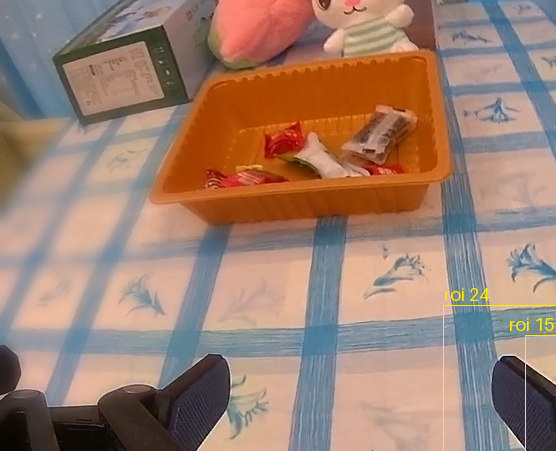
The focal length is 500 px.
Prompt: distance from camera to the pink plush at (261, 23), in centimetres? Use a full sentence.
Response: The distance between the lens and the pink plush at (261, 23) is 68.7 cm.

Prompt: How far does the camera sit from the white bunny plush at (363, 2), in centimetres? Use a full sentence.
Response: The distance between the lens and the white bunny plush at (363, 2) is 57.4 cm.

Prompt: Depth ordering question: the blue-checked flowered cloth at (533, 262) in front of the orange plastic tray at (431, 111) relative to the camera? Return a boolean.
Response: True

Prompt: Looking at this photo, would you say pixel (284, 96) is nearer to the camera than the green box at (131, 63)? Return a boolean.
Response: True

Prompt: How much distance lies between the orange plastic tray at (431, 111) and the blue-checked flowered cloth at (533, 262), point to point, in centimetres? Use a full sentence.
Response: Going straight from the orange plastic tray at (431, 111) to the blue-checked flowered cloth at (533, 262) covers 17.6 cm.

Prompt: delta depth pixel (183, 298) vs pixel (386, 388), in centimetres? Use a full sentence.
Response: The depth of pixel (183, 298) exceeds that of pixel (386, 388) by 11.6 cm.

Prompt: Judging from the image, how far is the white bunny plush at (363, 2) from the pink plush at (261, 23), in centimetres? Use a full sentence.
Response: The segment joining the white bunny plush at (363, 2) and the pink plush at (261, 23) has a length of 17.0 cm.

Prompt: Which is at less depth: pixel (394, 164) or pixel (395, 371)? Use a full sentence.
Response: Of pixel (394, 164) and pixel (395, 371), the shallower in depth is pixel (395, 371).

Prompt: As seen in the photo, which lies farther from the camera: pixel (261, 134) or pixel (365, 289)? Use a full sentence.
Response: Measured from the camera, the farther of pixel (261, 134) and pixel (365, 289) is pixel (261, 134).

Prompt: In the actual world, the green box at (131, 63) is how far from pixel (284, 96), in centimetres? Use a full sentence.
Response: From the green box at (131, 63) to pixel (284, 96) it is 26.2 cm.

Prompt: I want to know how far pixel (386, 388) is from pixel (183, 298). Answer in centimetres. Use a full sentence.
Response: The vector from pixel (386, 388) to pixel (183, 298) has a length of 20.4 cm.

